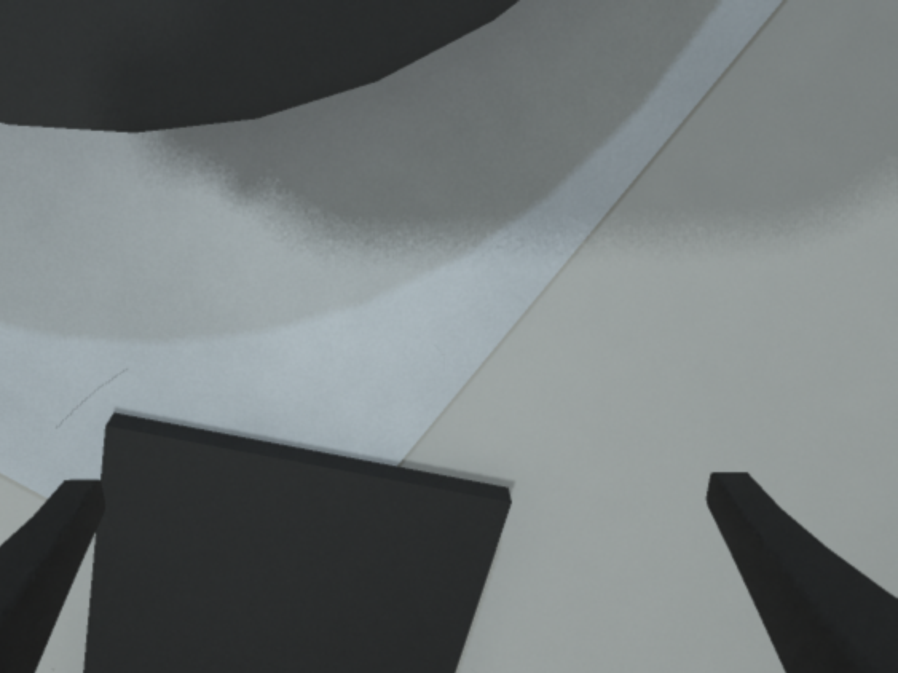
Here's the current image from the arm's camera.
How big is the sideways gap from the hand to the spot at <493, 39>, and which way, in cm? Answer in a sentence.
The horizontal offset in the image from the tool tip to the spot at <493, 39> is 1.7cm right.

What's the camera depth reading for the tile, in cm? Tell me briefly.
The scene depth at the tile is 20.8cm.

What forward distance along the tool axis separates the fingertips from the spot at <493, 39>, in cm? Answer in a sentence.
Projected onto the approach axis, the distance from the fingertips to the spot at <493, 39> comes to 8.1cm.

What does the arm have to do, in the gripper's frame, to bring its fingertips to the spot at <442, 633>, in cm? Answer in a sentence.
For the jaws to reach the spot at <442, 633>, they need to travel 1.1cm right, 9.0cm down and 6.9cm forward.

